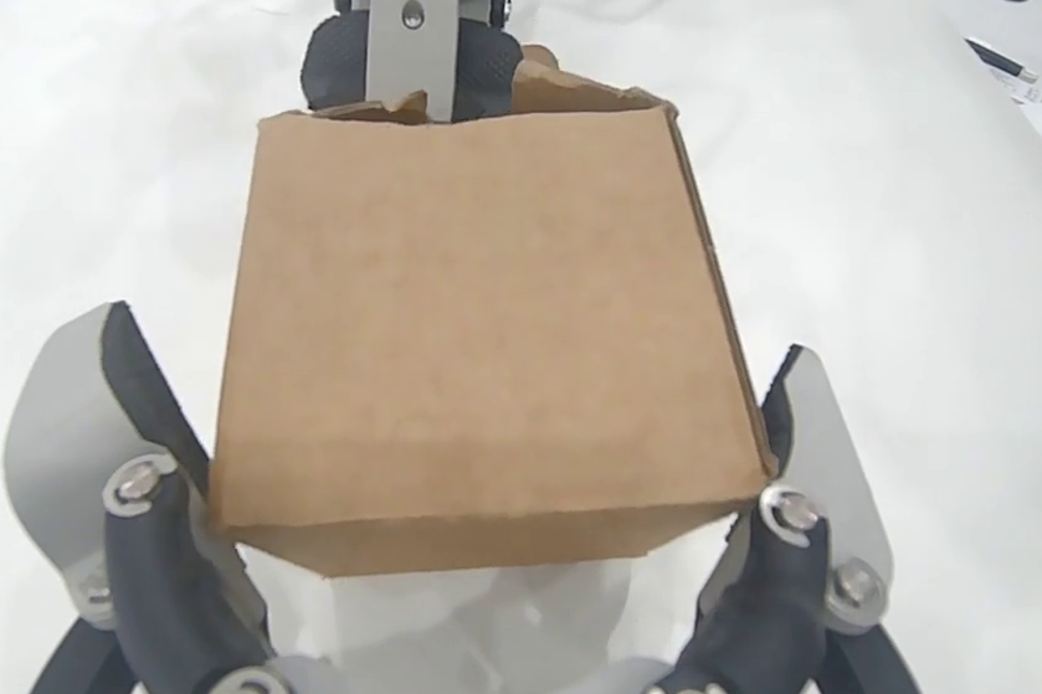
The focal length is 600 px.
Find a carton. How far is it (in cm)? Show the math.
Position in the image: (473, 327)
Edges: (228, 348), (737, 336)
Size in pixels = sqrt((737 - 228)**2 + (348 - 336)**2) = 509 px
True size ~ 8.2 cm
Distance from the camera = focal length * true size / size in pixels = 600 * 8.2 / 509 = 9.7 cm
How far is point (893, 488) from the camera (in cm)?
16.1
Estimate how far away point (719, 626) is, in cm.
7.2
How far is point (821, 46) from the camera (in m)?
0.248
